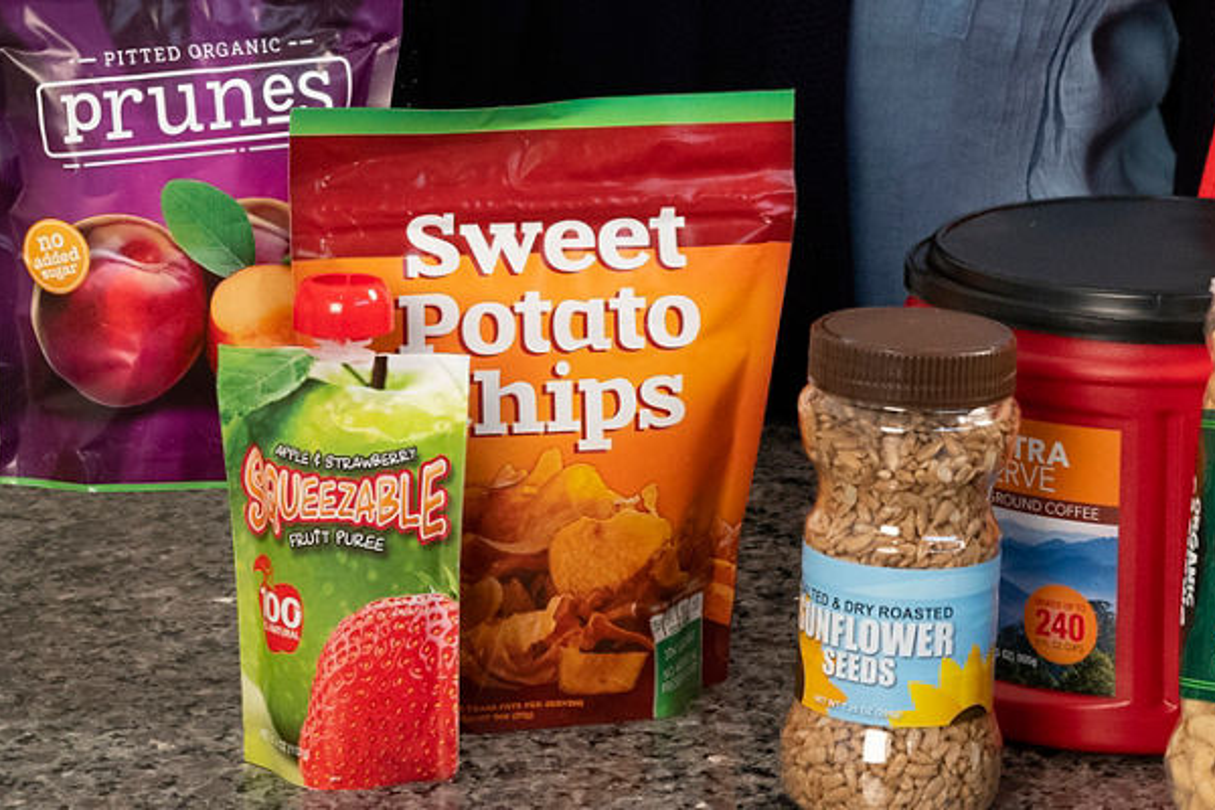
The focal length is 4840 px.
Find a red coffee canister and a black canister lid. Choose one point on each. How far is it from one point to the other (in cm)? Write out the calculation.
Red coffee canister: at (1104, 438), depth ≈ 156.9 cm
Black canister lid: at (1120, 262), depth ≈ 161.2 cm
Offset in the image plane ≈ 5.9 cm
Depth offset = 161.2 − 156.9 = 4.3 cm
Total distance = √(offset in the image plane² + depth offset²) = √(5.9² + 4.3²) = 7.3 cm
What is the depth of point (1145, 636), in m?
1.605
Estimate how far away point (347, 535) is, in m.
1.549
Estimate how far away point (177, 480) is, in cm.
182.3
